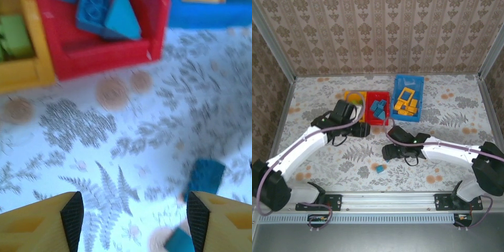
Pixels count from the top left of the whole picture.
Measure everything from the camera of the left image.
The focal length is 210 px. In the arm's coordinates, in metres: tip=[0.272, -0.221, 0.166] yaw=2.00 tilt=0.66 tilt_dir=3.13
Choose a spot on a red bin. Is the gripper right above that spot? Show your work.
Red bin: pixel (108, 53)
Where the gripper would land: (94, 173)
Offset right in the image: about 0.008 m
Offset up in the image: about 0.125 m
Image right, in the arm's axes = (cos(yaw), sin(yaw)) = (cos(2.00), sin(2.00)) = (-0.416, 0.909)
Image up, in the arm's axes = (-sin(yaw), cos(yaw)) = (-0.909, -0.416)
Move = offset right * image right + offset up * image up = 0.008 * (-0.416, 0.909) + 0.125 * (-0.909, -0.416) = (-0.117, -0.045) m
Goal = tip + move = (0.272, -0.221) + (-0.117, -0.045) = (0.155, -0.266) m
Length of the move = sqrt((-0.117)^2 + (-0.045)^2) = 0.125 m
Lined up (within 0.02 m)? 0.125 >= 0.02, so no
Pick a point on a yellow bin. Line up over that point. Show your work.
Yellow bin: pixel (9, 79)
Where the gripper would land: (94, 173)
Offset right in the image: about -0.083 m
Offset up in the image: about 0.092 m
Image right, in the arm's axes = (cos(yaw), sin(yaw)) = (cos(2.00), sin(2.00)) = (-0.416, 0.909)
Image up, in the arm's axes = (-sin(yaw), cos(yaw)) = (-0.909, -0.416)
Move = offset right * image right + offset up * image up = -0.083 * (-0.416, 0.909) + 0.092 * (-0.909, -0.416) = (-0.049, -0.114) m
Goal = tip + move = (0.272, -0.221) + (-0.049, -0.114) = (0.223, -0.335) m
Length of the move = sqrt((-0.049)^2 + (-0.114)^2) = 0.124 m
Already lined up (within 0.02 m)? 0.124 >= 0.02, so no
